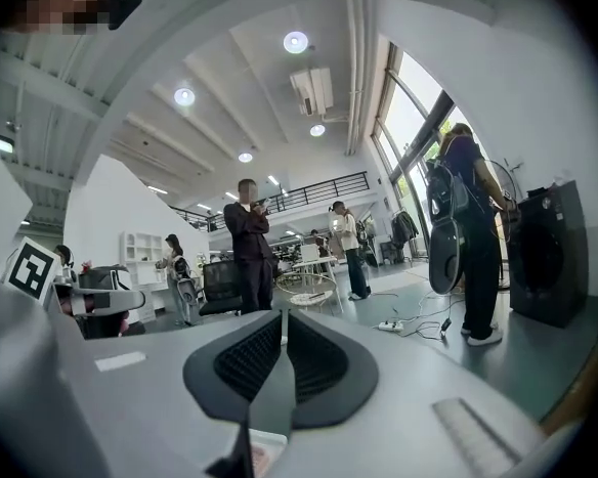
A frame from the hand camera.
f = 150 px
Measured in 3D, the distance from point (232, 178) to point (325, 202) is 14.7 ft.
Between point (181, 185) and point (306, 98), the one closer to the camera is point (306, 98).
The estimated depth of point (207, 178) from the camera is 22.3 ft.
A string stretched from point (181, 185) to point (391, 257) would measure 32.8 ft.
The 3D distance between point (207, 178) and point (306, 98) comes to 20.3 ft.
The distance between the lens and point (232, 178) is 21.7 ft.
